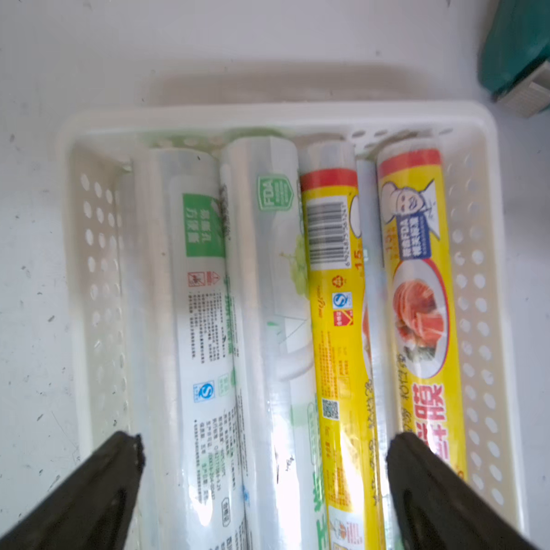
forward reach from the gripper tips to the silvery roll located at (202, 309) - 7.3 centimeters.
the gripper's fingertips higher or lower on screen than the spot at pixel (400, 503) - Higher.
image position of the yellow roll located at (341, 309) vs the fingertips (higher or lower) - Higher.
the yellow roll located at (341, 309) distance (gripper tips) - 10.6 centimeters.
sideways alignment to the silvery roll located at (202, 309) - 3.3 centimeters to the left.
